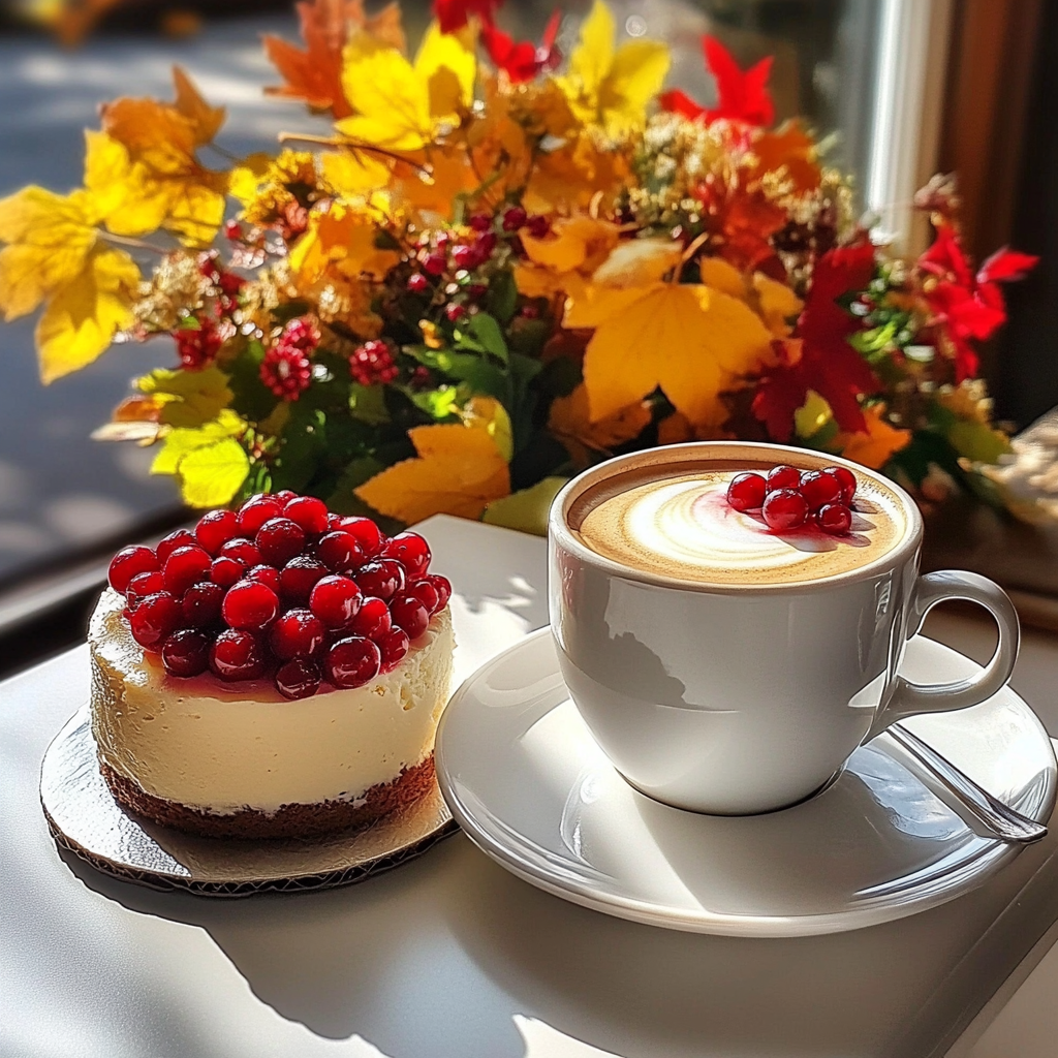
[request] Please report the distance between the lens and the latte art swirl near 732,534. In inches, please.
[reply] 19.6 inches.
[request] Is the white coffee cup near 748,654 at less than 12 inches from the camera? Answer yes or no.
[reply] No.
[request] Checking: how far is the metal spoon near 970,791 from my camera right now, in inches?
[reply] 19.3 inches.
[request] Say the depth of the cheesecake cream layer near 259,724. In inches, please.
[reply] 19.1 inches.
